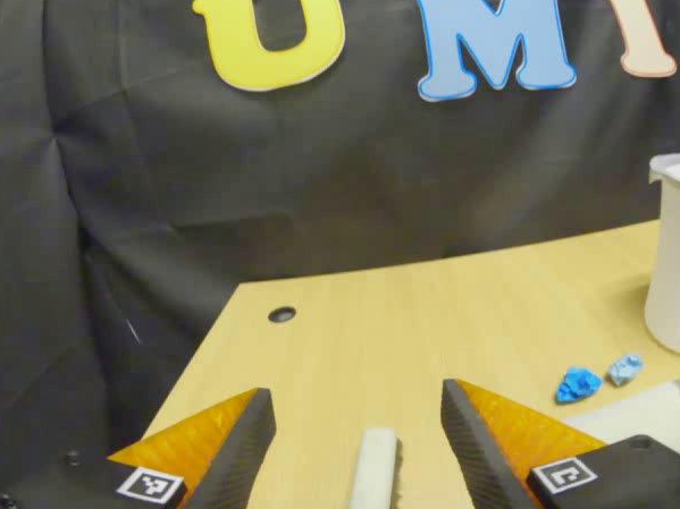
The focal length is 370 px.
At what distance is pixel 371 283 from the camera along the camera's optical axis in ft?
2.294

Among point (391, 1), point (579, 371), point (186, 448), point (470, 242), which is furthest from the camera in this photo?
point (470, 242)

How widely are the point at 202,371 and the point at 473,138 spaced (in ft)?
2.133

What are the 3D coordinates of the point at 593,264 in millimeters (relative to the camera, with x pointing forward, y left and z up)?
(568, -478, -32)

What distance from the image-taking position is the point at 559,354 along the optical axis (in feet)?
1.353

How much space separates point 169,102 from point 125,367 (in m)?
0.763

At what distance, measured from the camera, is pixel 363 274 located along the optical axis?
0.735 meters

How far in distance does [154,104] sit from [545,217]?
82.3cm

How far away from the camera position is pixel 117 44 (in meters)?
0.527

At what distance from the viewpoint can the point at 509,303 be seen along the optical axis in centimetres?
54.5

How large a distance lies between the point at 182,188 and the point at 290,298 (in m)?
0.330

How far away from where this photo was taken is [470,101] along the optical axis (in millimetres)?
559

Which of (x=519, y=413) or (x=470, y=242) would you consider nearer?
(x=519, y=413)

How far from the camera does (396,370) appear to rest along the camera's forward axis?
473 mm

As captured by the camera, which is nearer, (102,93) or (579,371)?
(579,371)

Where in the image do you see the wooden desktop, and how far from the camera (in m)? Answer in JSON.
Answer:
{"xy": [417, 321], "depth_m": 0.562}

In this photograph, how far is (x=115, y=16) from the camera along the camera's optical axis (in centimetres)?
49.6

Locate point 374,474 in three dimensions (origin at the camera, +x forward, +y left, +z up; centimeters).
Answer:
(27.8, -2.9, -23.4)
